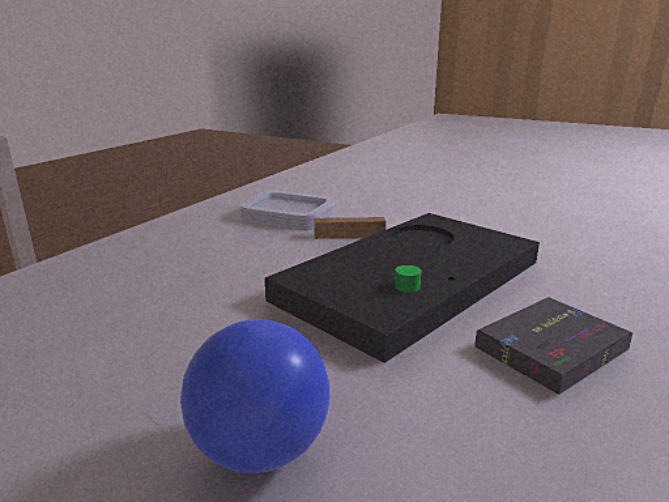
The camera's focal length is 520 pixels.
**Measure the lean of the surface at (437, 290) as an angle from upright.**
90°

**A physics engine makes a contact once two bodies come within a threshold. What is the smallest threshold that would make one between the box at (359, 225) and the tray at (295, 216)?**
14 millimeters

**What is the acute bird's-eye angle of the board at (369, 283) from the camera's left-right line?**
46°

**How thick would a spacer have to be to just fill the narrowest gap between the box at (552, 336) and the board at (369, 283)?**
30 millimeters

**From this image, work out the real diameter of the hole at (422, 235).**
55 millimeters

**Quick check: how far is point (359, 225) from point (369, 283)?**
139 millimeters

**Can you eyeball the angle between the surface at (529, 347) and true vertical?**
90°

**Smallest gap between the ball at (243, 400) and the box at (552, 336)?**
121 millimeters

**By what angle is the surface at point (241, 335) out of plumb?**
81°

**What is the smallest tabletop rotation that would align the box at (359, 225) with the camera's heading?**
88°

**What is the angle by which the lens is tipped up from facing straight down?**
67°

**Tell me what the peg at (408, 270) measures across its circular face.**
18 millimeters

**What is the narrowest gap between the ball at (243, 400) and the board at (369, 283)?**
65 millimeters

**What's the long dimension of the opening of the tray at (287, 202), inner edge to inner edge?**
75 millimeters

